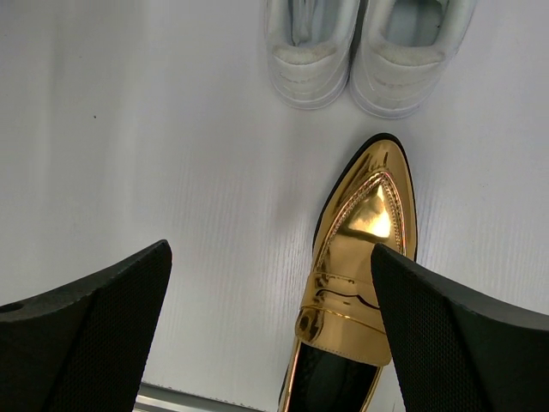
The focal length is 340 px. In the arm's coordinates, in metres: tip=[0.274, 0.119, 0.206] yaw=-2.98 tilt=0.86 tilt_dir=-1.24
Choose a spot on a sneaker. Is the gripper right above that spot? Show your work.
Sneaker: at (413, 38)
Spot straight below the gripper: (307, 218)
Error right in the picture ≈ 0.091 m
Error up in the picture ≈ 0.159 m
Picture right, in the arm's axes = (cos(yaw), sin(yaw)) = (cos(-2.98), sin(-2.98)) = (-0.987, -0.161)
Picture up, in the arm's axes = (-sin(yaw), cos(yaw)) = (0.161, -0.987)
Move = error right × picture right + error up × picture up = 0.091 × (-0.987, -0.161) + 0.159 × (0.161, -0.987) = (-0.064, -0.172) m
New position = tip + move = (0.274, 0.119) + (-0.064, -0.172) = (0.210, -0.053) m
Distance to move = √((-0.064)² + (-0.172)²) = 0.184 m
Lined up (within 0.02 m)? 0.184 ≥ 0.02, so no
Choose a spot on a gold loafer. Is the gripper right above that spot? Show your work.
Gold loafer: at (340, 355)
Spot straight below the gripper: (307, 218)
Error right in the picture ≈ 0.033 m
Error up in the picture ≈ -0.092 m
Picture right, in the arm's axes = (cos(yaw), sin(yaw)) = (cos(-2.98), sin(-2.98)) = (-0.987, -0.161)
Picture up, in the arm's axes = (-sin(yaw), cos(yaw)) = (0.161, -0.987)
Move = error right × picture right + error up × picture up = 0.033 × (-0.987, -0.161) + (-0.092) × (0.161, -0.987) = (-0.047, 0.085) m
New position = tip + move = (0.274, 0.119) + (-0.047, 0.085) = (0.227, 0.204) m
Distance to move = √((-0.047)² + 0.085²) = 0.097 m
Lined up (within 0.02 m)? 0.097 ≥ 0.02, so no
